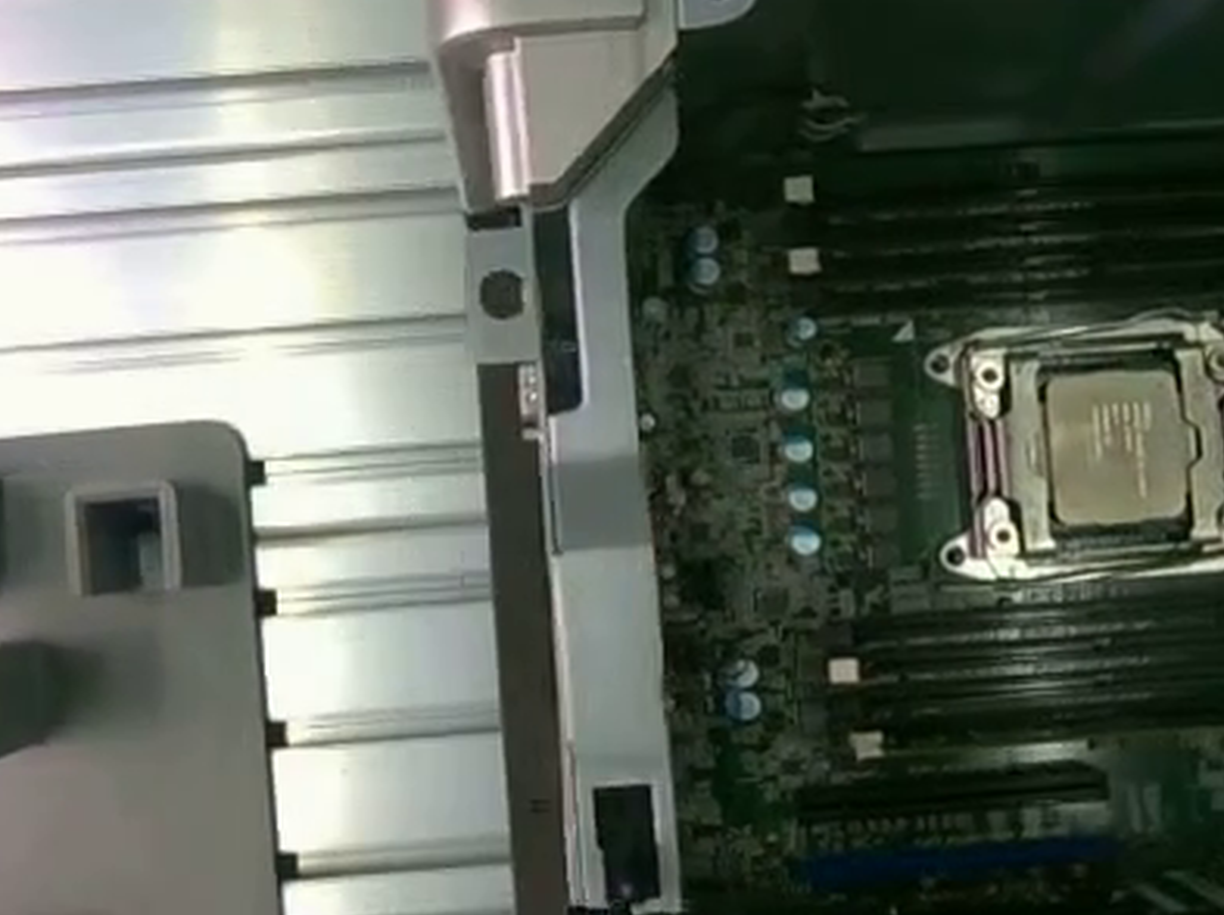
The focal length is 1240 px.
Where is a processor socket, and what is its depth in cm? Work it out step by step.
Location: (1107, 431)
Opposite edges: (1095, 323), (1115, 575)
Apparent size = √((1115 − 1095)² + (575 − 323)²) = 253 px
Actual size ≈ 7.3 cm
Distance = focal length × actual size ÷ apparent size = 1240 × 7.3 ÷ 253 = 35.8 cm
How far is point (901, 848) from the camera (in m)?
0.353
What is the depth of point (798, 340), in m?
0.357
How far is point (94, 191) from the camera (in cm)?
37.5
